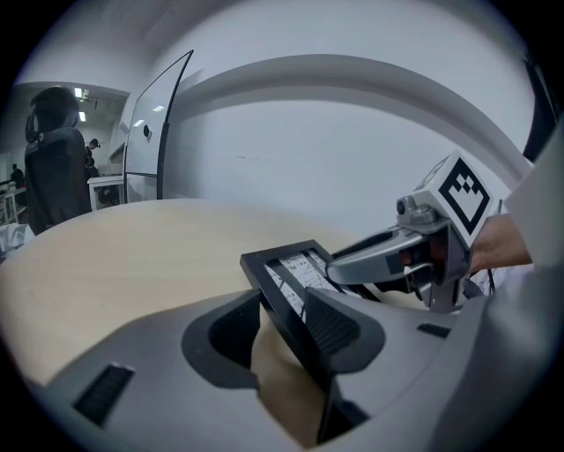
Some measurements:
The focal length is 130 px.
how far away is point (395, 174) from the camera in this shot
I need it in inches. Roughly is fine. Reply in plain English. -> About 18 inches from the camera.
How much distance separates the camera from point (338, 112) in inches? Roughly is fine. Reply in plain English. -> Around 19 inches.
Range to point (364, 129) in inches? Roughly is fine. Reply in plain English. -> 18 inches, roughly.
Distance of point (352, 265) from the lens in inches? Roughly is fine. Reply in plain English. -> 5 inches.
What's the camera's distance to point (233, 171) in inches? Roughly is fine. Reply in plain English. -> 31 inches or so.
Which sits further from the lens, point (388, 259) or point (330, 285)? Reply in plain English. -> Point (330, 285) lies farther out.
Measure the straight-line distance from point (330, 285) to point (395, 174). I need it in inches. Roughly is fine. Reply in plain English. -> Around 25 inches, point to point.
